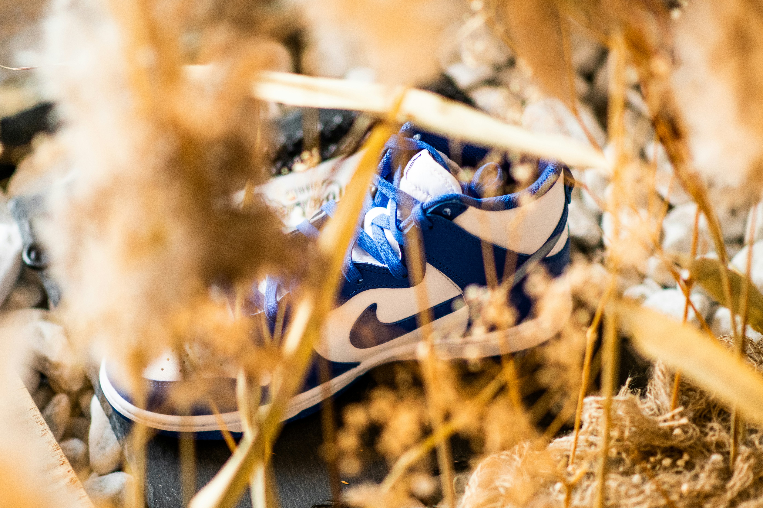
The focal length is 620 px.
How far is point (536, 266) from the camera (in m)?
0.338
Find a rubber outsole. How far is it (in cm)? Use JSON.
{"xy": [339, 382], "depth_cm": 35.8}
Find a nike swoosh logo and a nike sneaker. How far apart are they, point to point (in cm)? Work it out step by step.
Nike swoosh logo: pixel (384, 314), depth ≈ 35.2 cm
Nike sneaker: pixel (386, 284), depth ≈ 34.2 cm
Difference in the image plane ≈ 1.8 cm
Depth difference = 35.2 - 34.2 = 1.0 cm
Total distance = √(difference in the image plane² + depth difference²) = √(1.8² + 1.0²) = 2.1 cm
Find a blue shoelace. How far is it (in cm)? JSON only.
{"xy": [380, 222], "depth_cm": 34.0}
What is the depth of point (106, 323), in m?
0.131
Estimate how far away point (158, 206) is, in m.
0.125
